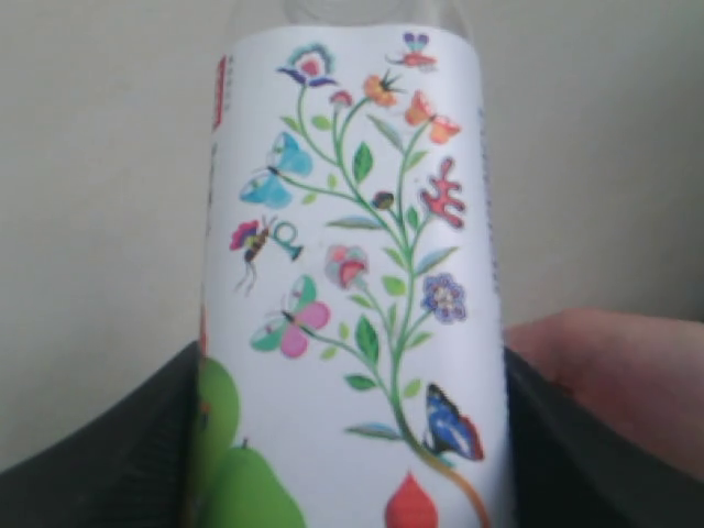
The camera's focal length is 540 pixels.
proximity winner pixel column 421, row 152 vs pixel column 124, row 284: Pixel column 421, row 152.
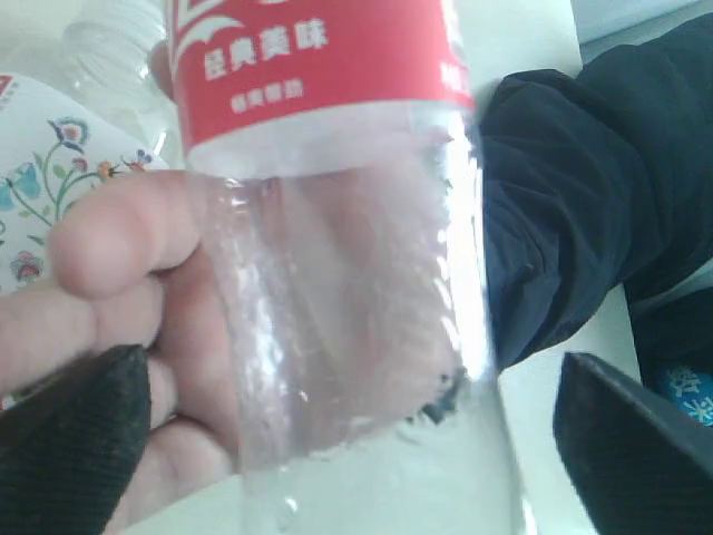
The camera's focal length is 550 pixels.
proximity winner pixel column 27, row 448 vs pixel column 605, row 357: Pixel column 27, row 448.
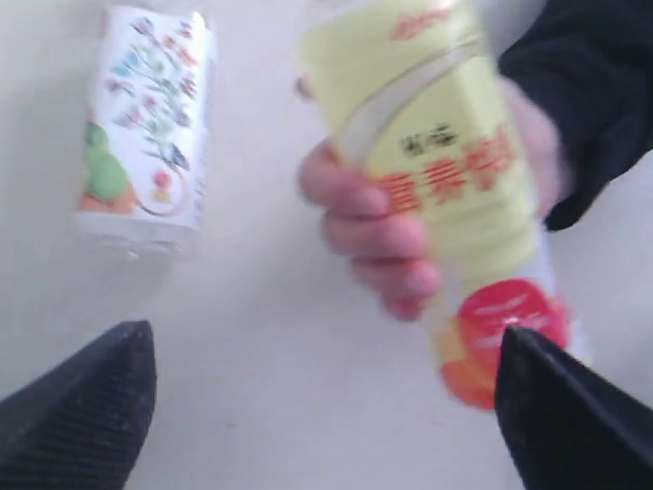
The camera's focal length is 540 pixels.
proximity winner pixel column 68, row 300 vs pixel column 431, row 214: Pixel column 431, row 214.
